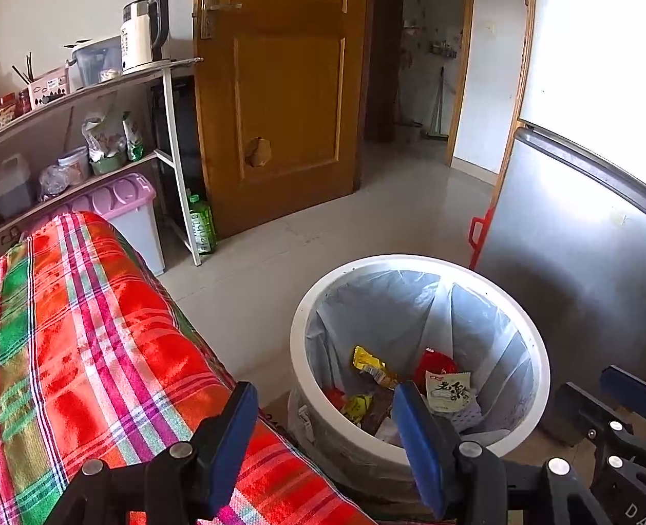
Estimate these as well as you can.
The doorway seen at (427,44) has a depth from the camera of 269.5 centimeters.
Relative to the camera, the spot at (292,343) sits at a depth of 25.1 centimeters.
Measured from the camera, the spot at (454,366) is 35.5 centimeters away.
